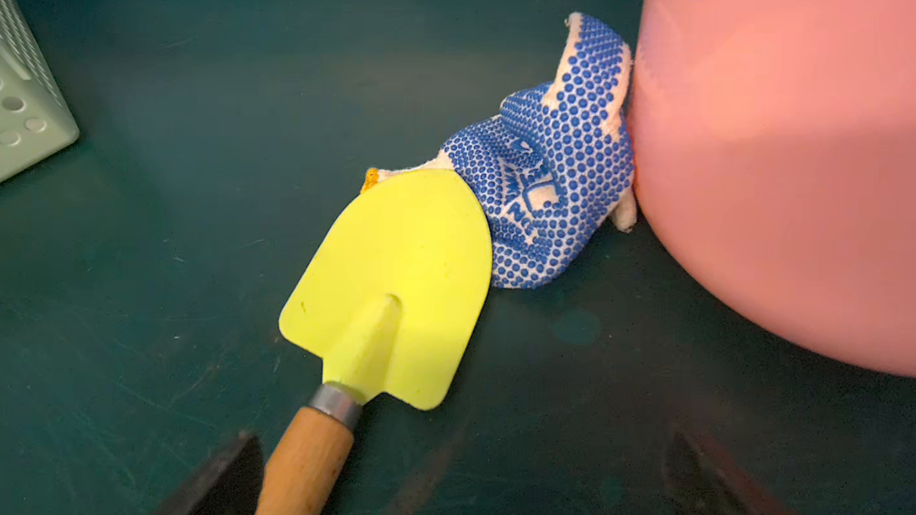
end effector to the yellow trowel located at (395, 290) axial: 3.4 inches
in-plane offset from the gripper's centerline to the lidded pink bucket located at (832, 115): right by 3.5 inches; up by 2.4 inches
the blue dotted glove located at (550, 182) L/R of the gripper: right
